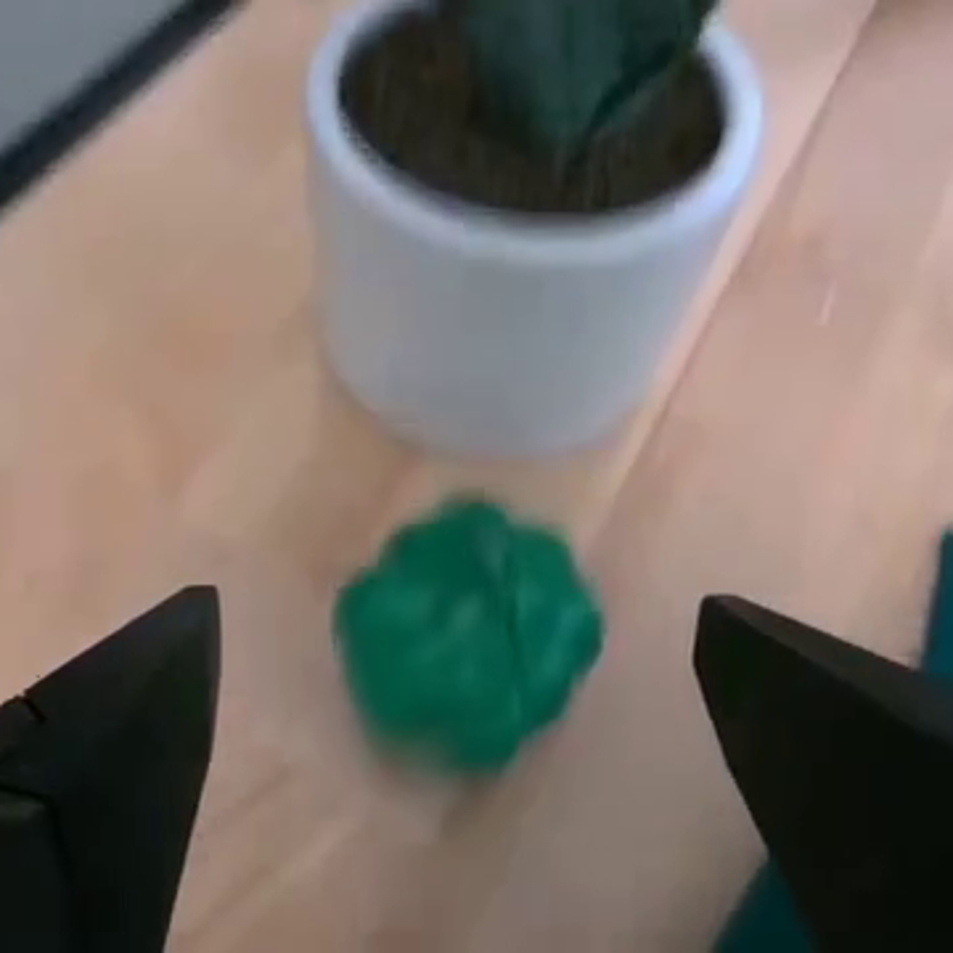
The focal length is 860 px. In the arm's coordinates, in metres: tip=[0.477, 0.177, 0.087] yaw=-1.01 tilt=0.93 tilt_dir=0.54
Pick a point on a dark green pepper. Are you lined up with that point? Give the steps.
Dark green pepper: at (467, 636)
Spot straight below the gripper: (428, 728)
Error right in the picture ≈ 0.007 m
Error up in the picture ≈ 0.012 m
Picture right, in the arm's axes = (cos(yaw), sin(yaw)) = (cos(-1.01), sin(-1.01)) = (0.532, -0.847)
Picture up, in the arm's axes = (-sin(yaw), cos(yaw)) = (0.847, 0.532)
Move = error right · picture right + error up · picture up = 0.007 · (0.532, -0.847) + 0.012 · (0.847, 0.532) = (0.014, 0.000) m
Goal = tip + move = (0.477, 0.177) + (0.014, 0.000) = (0.491, 0.177) m
Distance to move = √(0.014² + 0.000²) = 0.014 m
Lined up (within 0.02 m)? 0.014 < 0.02, so yes
